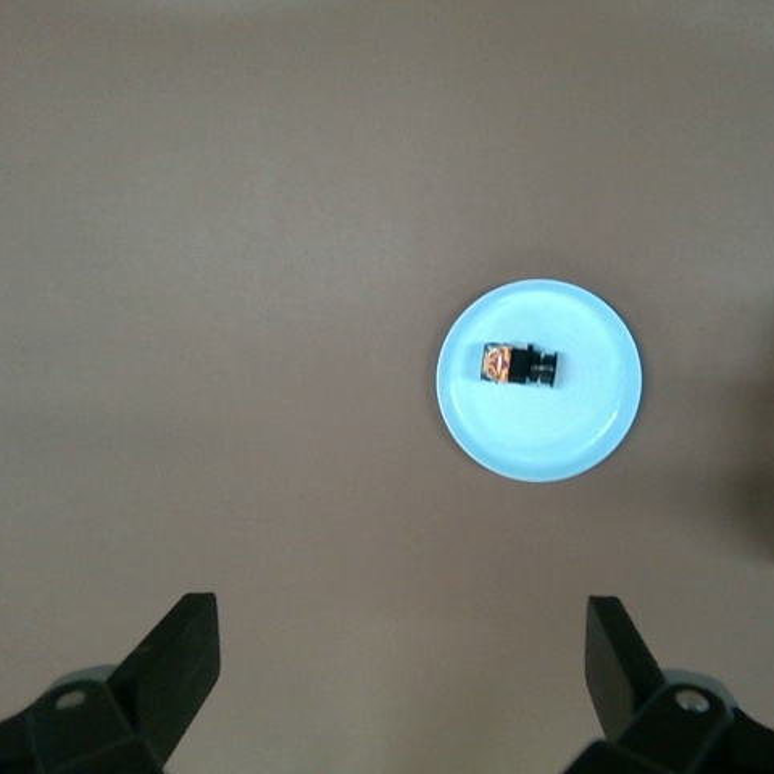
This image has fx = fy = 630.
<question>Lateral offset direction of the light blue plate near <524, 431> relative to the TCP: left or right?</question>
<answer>right</answer>
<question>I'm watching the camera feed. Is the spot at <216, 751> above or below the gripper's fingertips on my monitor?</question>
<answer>below</answer>
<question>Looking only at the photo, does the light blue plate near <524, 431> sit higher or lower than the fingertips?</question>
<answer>higher</answer>
